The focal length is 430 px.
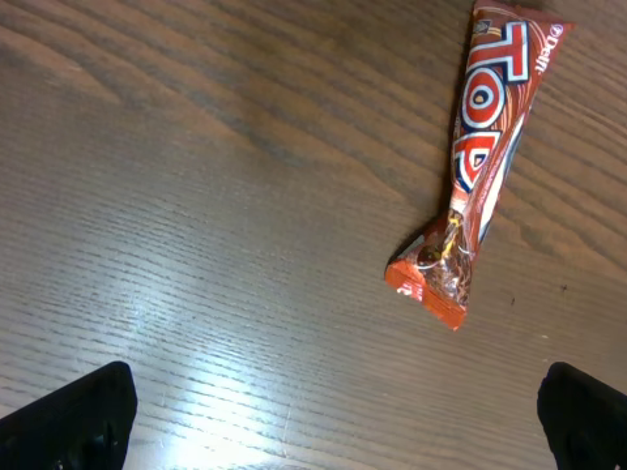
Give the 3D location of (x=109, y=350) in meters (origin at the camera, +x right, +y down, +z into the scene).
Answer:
(-0.115, 0.065, 0.245)

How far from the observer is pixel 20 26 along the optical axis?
0.208 m

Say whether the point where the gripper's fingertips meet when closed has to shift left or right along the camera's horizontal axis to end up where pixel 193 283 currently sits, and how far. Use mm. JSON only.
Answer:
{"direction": "left", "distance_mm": 71}

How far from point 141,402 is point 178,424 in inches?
1.02

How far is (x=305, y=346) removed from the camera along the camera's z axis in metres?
0.259

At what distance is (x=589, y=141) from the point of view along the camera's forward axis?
0.839ft

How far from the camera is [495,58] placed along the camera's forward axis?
0.698 feet

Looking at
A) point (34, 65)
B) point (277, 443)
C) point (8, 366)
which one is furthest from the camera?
point (277, 443)

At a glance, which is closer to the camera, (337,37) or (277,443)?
(337,37)

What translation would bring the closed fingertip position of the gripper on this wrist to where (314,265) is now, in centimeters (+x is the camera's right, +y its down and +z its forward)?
(-0.4, -1.6, 15.5)

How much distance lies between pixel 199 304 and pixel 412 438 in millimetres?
168

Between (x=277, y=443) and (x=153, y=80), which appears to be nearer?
(x=153, y=80)

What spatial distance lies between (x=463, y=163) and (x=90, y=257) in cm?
20.3

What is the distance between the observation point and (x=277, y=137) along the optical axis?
0.233m

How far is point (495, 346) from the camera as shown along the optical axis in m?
0.277

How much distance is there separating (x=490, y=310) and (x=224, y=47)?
0.733ft

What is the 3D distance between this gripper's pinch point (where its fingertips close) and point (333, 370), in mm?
178

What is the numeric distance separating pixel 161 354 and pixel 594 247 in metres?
0.283

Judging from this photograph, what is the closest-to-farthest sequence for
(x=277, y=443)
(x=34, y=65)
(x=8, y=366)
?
(x=34, y=65) < (x=8, y=366) < (x=277, y=443)

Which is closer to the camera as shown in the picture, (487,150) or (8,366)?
(487,150)

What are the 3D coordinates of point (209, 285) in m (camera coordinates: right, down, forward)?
(-0.059, 0.029, 0.245)

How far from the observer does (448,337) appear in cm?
27.1

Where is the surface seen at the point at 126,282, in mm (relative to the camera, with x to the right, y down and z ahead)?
(-103, 26, 238)

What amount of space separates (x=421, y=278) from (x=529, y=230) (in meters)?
0.086

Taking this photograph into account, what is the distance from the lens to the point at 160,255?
0.238 metres

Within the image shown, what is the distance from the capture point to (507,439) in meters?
0.294

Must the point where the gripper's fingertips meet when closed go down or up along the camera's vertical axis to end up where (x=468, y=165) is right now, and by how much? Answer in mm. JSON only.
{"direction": "up", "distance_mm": 70}
